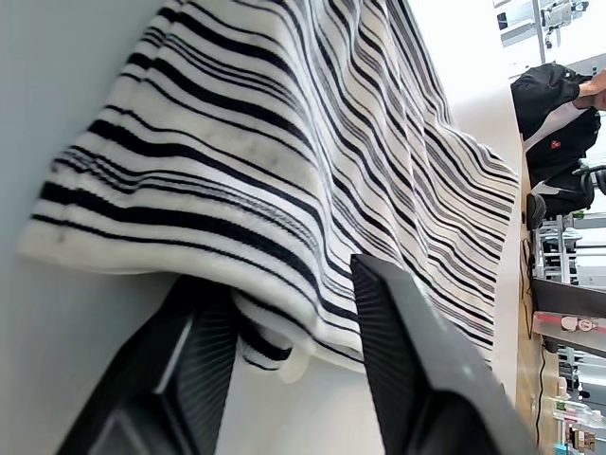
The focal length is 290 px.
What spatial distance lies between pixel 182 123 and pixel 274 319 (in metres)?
0.055

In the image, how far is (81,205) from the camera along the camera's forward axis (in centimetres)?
6.6

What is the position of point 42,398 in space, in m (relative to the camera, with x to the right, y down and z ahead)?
(-0.060, 0.035, 0.066)

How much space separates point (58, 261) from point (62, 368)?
0.026 m

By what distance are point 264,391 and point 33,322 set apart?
67 mm

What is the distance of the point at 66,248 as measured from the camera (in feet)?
0.213

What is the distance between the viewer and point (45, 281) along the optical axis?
0.066 m

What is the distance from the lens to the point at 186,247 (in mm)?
66

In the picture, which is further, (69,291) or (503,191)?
(503,191)

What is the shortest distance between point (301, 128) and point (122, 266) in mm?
62

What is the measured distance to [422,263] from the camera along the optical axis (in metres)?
0.195

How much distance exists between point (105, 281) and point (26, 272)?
16 millimetres

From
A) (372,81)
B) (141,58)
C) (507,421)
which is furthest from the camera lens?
(372,81)

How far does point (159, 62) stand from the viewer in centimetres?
7.6

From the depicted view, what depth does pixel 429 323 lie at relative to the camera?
6.4cm

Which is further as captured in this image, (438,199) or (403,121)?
(438,199)

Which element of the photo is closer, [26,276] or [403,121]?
[26,276]

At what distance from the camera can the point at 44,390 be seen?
66mm

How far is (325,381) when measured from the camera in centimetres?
12.6

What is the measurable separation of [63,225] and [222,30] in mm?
65

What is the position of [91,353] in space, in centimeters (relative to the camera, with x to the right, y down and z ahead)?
(-5.2, 2.7, 7.2)

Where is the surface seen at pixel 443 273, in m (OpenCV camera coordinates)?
(0.107, 0.021, 0.216)

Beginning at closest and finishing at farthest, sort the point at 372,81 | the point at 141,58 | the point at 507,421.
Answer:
1. the point at 507,421
2. the point at 141,58
3. the point at 372,81
